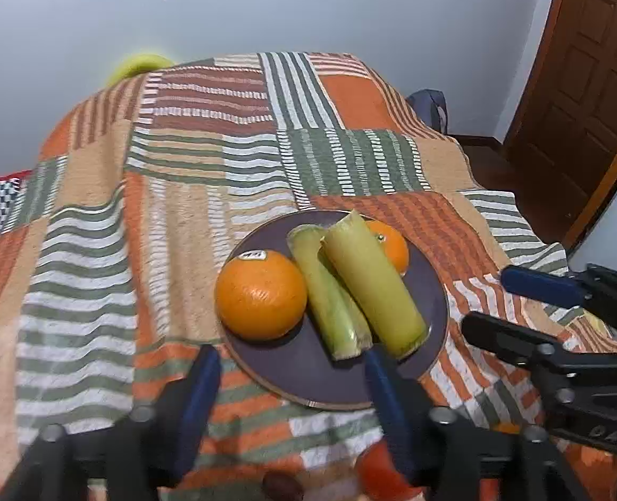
Query: the depth at the dark round plate at (x=310, y=378)? Reply in plain English.
Result: Somewhere near 8.6 in.
Query: Looking at this photo, would you say the point at (x=344, y=222) is nearer to the camera than the small dark fruit at (x=283, y=489)? Answer yes or no.
Result: no
Query: Compare the quilt at (x=81, y=266) with the red fruit at (x=382, y=473): which one is closer to the camera? Reply in plain English.
Result: I'd say the red fruit.
Query: When you look at this picture and think about how far things are from the camera, which would you say is nearer, the point at (x=525, y=34) or the point at (x=290, y=129)? Reply in plain English.
Result: The point at (x=290, y=129) sits closer.
Query: Is distance camera to the point at (x=357, y=281) smaller than 5 in? Answer yes or no.
Result: no
Query: Depth to the point at (x=263, y=87), please. Reply in plain English.
Result: Close to 19.4 in.
Query: I want to know how far the point at (x=164, y=164) is from the camera. Reply in plain English.
Result: About 13.2 in.
Query: I'd like the distance from the camera to the point at (x=342, y=86). Reply in plain English.
Result: Somewhere near 21.2 in.
